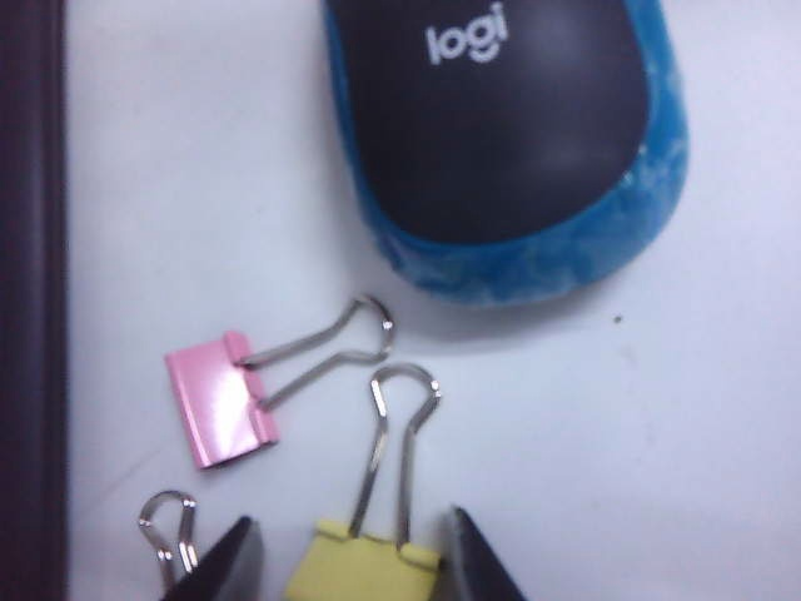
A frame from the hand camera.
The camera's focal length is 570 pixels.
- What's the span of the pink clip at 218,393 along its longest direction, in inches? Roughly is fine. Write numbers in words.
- one inch
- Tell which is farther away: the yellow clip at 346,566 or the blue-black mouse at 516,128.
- the yellow clip
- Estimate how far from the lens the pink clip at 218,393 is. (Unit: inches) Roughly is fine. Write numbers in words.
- five inches
